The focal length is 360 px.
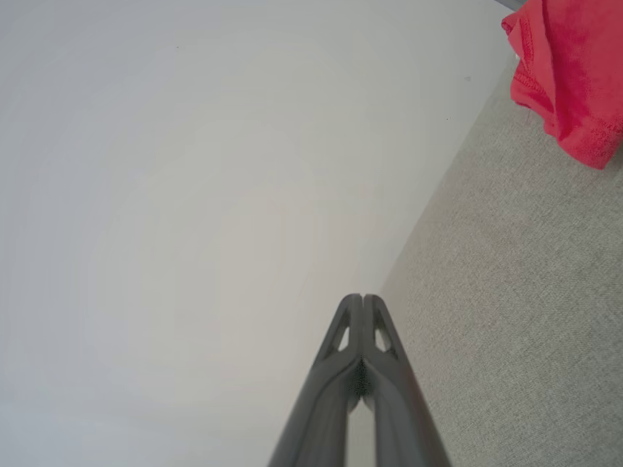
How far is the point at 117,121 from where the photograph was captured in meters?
0.518

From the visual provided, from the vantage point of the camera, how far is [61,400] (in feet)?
2.418

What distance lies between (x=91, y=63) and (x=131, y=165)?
134mm

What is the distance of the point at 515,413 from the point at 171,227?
0.537 m

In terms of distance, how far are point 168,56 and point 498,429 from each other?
0.529m

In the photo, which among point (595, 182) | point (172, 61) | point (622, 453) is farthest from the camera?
point (172, 61)

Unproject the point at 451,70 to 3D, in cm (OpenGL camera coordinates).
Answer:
(20.0, 23.3, -49.3)

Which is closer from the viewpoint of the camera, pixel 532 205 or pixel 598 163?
pixel 598 163

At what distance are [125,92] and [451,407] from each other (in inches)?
20.75

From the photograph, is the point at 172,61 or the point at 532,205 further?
the point at 172,61

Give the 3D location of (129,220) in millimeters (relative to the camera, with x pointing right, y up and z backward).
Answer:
(-276, 18, -584)

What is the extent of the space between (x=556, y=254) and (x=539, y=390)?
0.069 m

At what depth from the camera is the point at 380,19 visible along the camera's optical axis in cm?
46.8

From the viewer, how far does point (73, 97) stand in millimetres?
501

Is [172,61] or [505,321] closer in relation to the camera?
[505,321]

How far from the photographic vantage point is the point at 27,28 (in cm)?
46.2

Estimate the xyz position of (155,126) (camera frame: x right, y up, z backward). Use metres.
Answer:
(-0.213, 0.147, -0.524)

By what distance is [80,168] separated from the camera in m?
0.544

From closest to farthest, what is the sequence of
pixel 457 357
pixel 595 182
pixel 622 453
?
pixel 622 453 < pixel 595 182 < pixel 457 357

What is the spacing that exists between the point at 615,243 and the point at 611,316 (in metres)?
0.033

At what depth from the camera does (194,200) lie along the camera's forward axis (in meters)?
0.570

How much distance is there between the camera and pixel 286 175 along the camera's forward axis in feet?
1.806

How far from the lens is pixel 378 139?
52.8 cm
